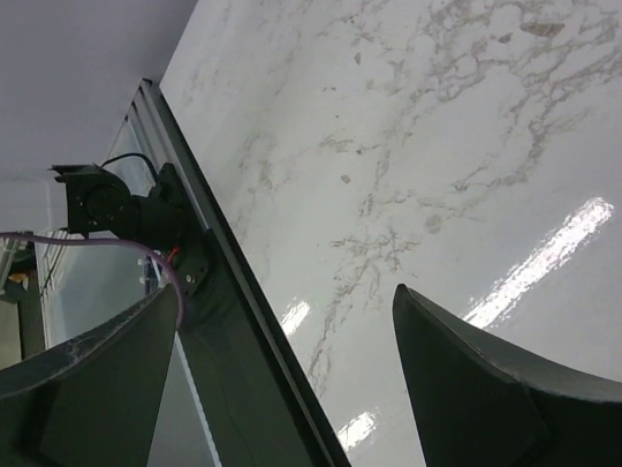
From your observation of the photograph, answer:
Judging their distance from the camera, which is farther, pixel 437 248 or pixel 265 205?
pixel 265 205

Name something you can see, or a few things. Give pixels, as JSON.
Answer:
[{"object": "purple cable", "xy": [36, 239]}]

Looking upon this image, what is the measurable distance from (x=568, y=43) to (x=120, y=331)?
0.287m

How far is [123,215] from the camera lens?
475mm

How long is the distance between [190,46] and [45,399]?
0.639 m

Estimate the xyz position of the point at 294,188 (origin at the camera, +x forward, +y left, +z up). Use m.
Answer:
(0.424, 0.016, 0.042)

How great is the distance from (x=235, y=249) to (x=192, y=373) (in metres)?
0.148

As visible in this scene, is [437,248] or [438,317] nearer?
[438,317]

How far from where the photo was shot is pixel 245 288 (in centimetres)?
46.0

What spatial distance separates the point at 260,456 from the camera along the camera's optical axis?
400 mm

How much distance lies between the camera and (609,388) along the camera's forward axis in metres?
0.072

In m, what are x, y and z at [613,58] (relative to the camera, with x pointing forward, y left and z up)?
(0.250, -0.163, 0.095)

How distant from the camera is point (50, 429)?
0.070m

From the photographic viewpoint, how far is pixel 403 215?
0.332m

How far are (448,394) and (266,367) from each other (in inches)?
13.10

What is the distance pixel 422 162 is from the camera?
32.7 cm

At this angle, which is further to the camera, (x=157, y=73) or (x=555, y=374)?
(x=157, y=73)

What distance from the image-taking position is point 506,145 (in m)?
0.285
